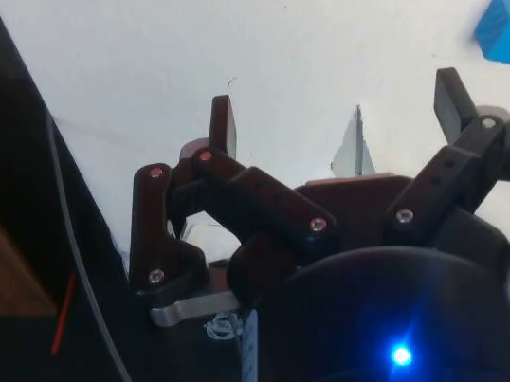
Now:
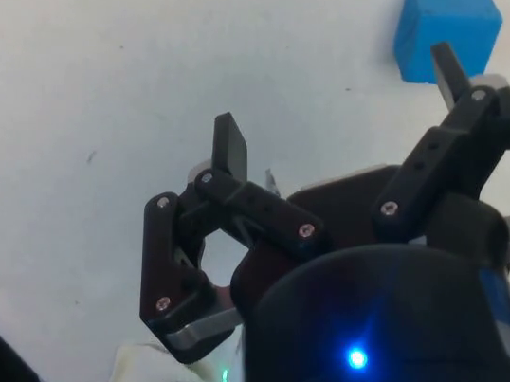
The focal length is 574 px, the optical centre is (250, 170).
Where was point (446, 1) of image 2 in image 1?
out of view
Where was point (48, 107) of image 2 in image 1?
[215, 44]
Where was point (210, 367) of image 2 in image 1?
hidden
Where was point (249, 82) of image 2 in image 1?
[367, 43]
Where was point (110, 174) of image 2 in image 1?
[242, 97]
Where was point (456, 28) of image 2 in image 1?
out of view
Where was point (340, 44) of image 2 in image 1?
[438, 24]
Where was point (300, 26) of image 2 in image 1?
[416, 9]
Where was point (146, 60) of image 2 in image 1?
[300, 19]
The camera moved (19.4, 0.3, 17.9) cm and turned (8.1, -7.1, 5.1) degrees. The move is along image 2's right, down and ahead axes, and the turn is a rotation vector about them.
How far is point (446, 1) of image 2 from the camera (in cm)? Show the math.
Same point in image 1: out of view, so can't triangulate
Depth ≈ 34.7 cm
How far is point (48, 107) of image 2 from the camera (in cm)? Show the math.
Same point in image 1: (215, 44)
Lens distortion: small
With the camera's turn undone = (215, 44) rotated by (-8.1, 7.1, -5.1) degrees = (279, 127)
Parallax in x = 279 - 48 = 231 px
Pixels from centre = 279 - 250 = 29 px
Depth = (focal length * move right - pixels from centre * move ahead) / parallax = (574 * 19.4 - 29 * 17.9) / 231 = (11135.6 - 519.1) / 231 = 10616.5 / 231 = 46.0 cm
